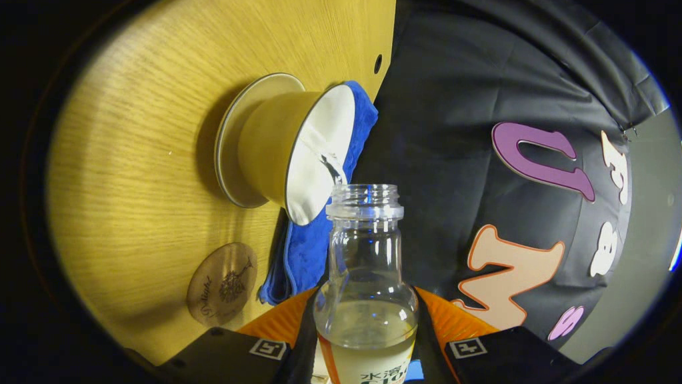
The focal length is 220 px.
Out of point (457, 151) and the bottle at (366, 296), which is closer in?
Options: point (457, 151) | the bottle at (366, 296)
the bottle at (366, 296)
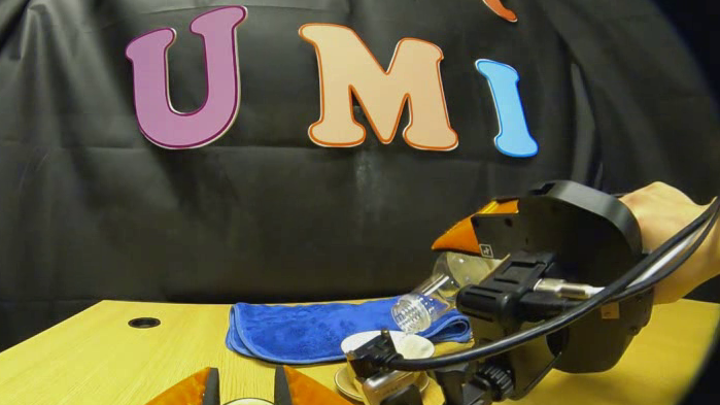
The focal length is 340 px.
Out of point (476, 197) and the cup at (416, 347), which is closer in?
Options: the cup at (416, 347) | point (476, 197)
the cup at (416, 347)
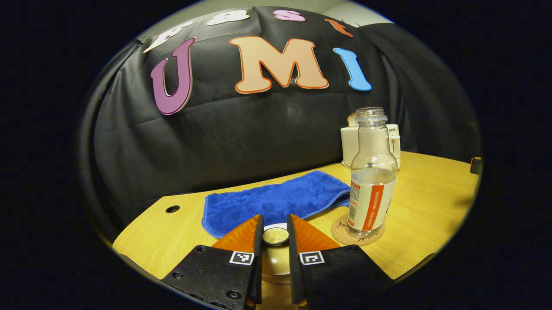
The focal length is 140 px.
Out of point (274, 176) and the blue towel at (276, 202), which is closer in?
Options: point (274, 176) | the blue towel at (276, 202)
the blue towel at (276, 202)
